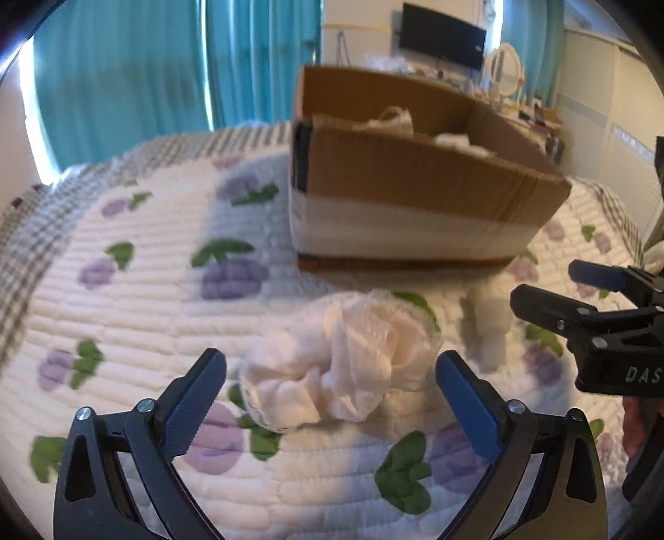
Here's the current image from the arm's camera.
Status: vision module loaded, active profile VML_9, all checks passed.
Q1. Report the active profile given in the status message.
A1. VML_9

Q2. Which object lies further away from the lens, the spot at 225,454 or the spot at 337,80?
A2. The spot at 337,80

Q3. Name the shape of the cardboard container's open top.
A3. Roughly rectangular

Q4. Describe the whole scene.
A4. A quilted bed cover with a floral pattern has a crumpled pale cloth and an open cardboard box on it. Dark gripper jaws reach in from the bottom, and another gripper is visible at the right. Behind the bed are curtains, a wall-mounted screen and a cluttered surface with a mirror.

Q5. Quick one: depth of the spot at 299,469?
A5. 10.1 cm

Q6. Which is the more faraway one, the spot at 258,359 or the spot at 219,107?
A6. The spot at 219,107

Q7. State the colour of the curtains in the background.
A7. The curtains are turquoise blue.

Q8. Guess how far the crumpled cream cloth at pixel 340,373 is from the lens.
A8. 10.3 cm

